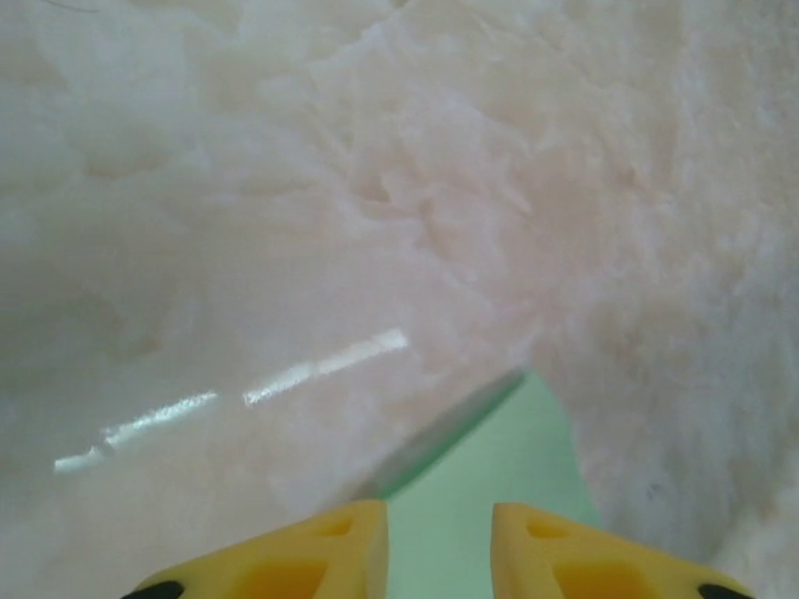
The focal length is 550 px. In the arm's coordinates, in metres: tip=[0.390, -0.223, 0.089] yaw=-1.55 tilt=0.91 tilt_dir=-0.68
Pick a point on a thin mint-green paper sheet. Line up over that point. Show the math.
Thin mint-green paper sheet: pixel (515, 456)
Where the gripper would land: (271, 493)
Error right in the image: about 0.092 m
Error up in the image: about 0.008 m
Image right, in the arm's axes = (cos(yaw), sin(yaw)) = (cos(-1.55), sin(-1.55)) = (0.021, -1.000)
Image up, in the arm's axes = (-sin(yaw), cos(yaw)) = (1.000, 0.021)
Move = error right * image right + error up * image up = 0.092 * (0.021, -1.000) + 0.008 * (1.000, 0.021) = (0.010, -0.092) m
Goal = tip + move = (0.390, -0.223) + (0.010, -0.092) = (0.400, -0.315) m
Length of the move = sqrt(0.010^2 + (-0.092)^2) = 0.093 m
Lined up already (within 0.02 m)? 0.093 >= 0.02, so no
